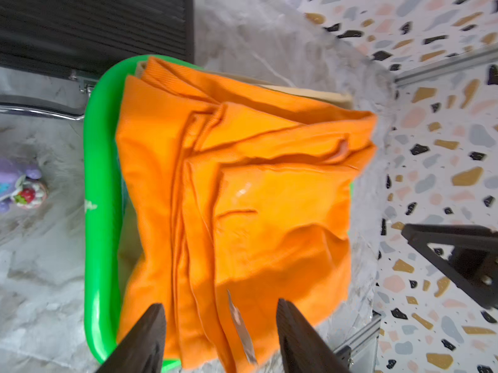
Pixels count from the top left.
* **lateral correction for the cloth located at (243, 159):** Right.
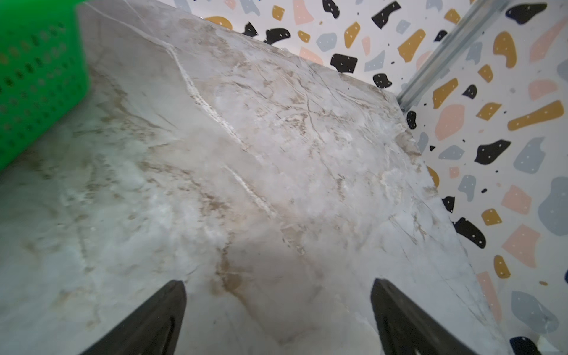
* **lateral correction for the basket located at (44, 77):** Left.
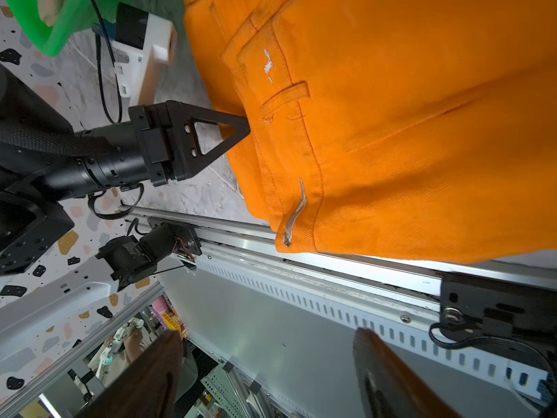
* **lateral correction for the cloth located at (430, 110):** Right.
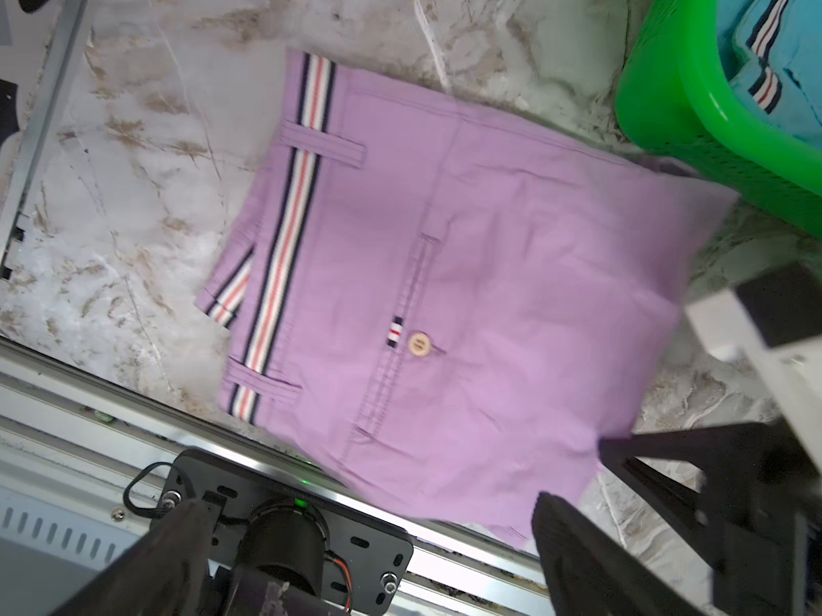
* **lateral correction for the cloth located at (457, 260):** Right.
